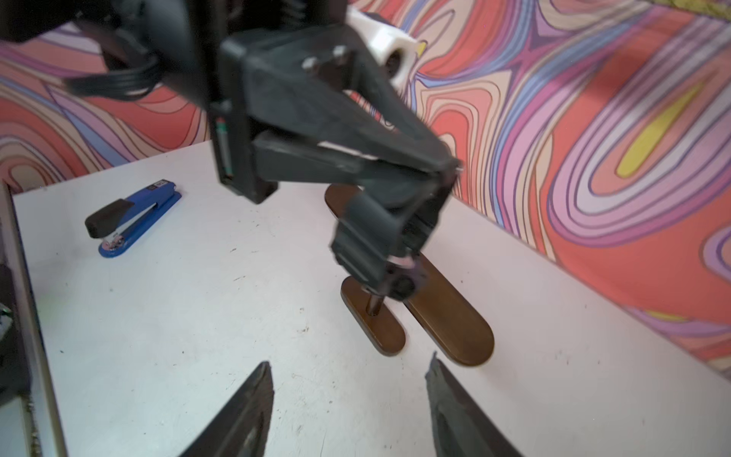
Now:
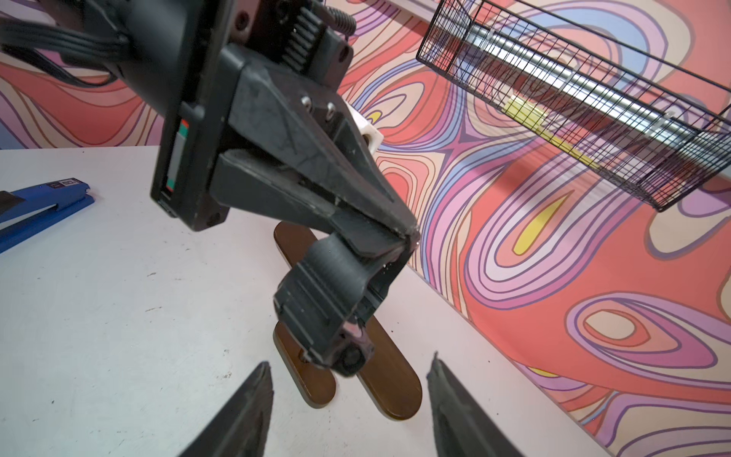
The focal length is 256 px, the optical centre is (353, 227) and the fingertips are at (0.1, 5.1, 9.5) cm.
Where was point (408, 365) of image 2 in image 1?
[474, 314]
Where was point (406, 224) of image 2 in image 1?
[432, 161]
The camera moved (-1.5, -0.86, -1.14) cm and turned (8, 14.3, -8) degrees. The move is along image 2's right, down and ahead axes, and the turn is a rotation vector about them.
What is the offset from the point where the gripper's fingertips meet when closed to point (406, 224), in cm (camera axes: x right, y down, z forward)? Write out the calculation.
Same point in image 1: (432, 161)
Lens distortion: small
With the camera's turn undone = (432, 161) rotated by (-8, -14.3, 8) degrees = (370, 207)
Parallax in x = 370 − 406 = -36 px
Pixels from centre = 370 − 353 = 17 px
Depth = (focal length × move right − pixels from centre × move ahead) ÷ parallax = (256 × (-1.5) − 17 × (-1.14)) ÷ (-36) = (-384 − (-19.38)) ÷ (-36) = -364.62 ÷ (-36) = 10.1 cm
Right of the camera = (x − centre x) × depth ÷ focal length = (406 − 353) × 10.1 ÷ 256 = 2.1 cm
Down from the camera = (y − centre y) × depth ÷ focal length = (224 − 227) × 10.1 ÷ 256 = -0.1 cm
From the fingertips = (right, down, depth) − fingertips = (2.1, -0.1, 10.1) − (0.1, 5.1, 9.5) = (2.0, -5.2, 0.6) cm
Between the fingers? no
